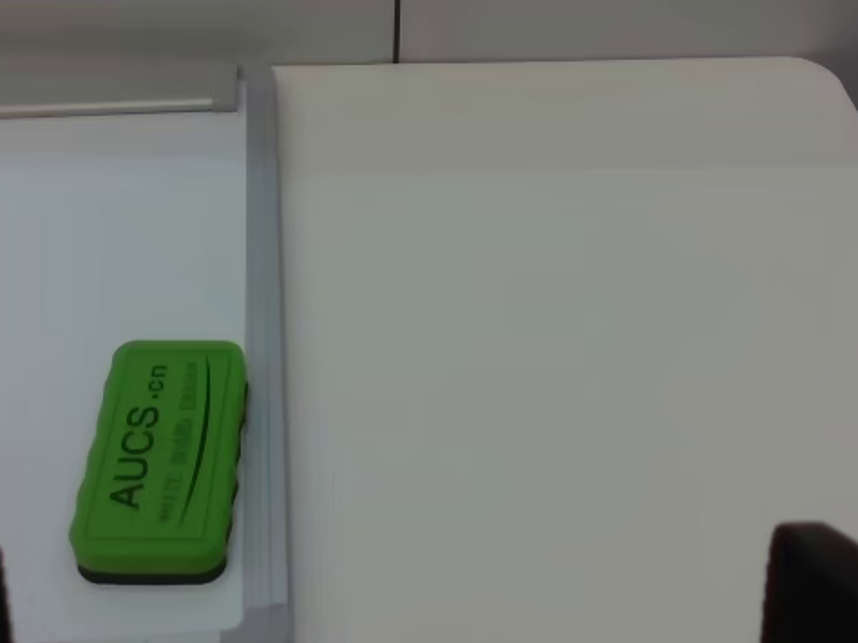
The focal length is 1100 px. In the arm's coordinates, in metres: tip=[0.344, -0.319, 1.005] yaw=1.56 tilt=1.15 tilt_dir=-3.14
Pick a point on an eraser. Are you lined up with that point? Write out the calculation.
Eraser: pixel (162, 457)
Spot straight below the gripper: below the image
Gap right in the image ~ -0.077 m
Gap up in the image ~ 0.200 m
Image right, in the arm's axes = (cos(yaw), sin(yaw)) = (cos(1.56), sin(1.56)) = (0.011, 1.000)
Image up, in the arm's axes = (-sin(yaw), cos(yaw)) = (-1.000, 0.011)
Move = gap right * image right + gap up * image up = -0.077 * (0.011, 1.000) + 0.200 * (-1.000, 0.011) = (-0.201, -0.075) m
Goal = tip + move = (0.344, -0.319) + (-0.201, -0.075) = (0.143, -0.394) m
Length of the move = sqrt((-0.201)**2 + (-0.075)**2) = 0.215 m
Lined up (within 0.02 m)? 0.215 >= 0.02, so no
